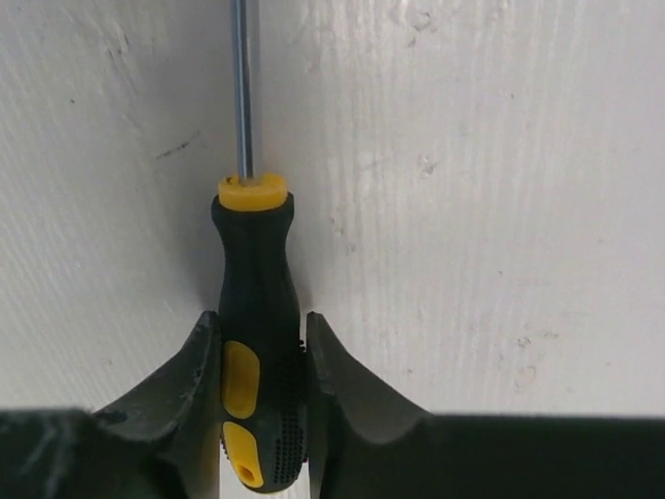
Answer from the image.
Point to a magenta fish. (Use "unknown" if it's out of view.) unknown
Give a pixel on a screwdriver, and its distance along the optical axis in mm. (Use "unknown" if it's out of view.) (256, 259), 123 mm
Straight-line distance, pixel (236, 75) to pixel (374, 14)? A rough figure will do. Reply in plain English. I get 35 mm.
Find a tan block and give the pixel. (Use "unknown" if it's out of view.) unknown
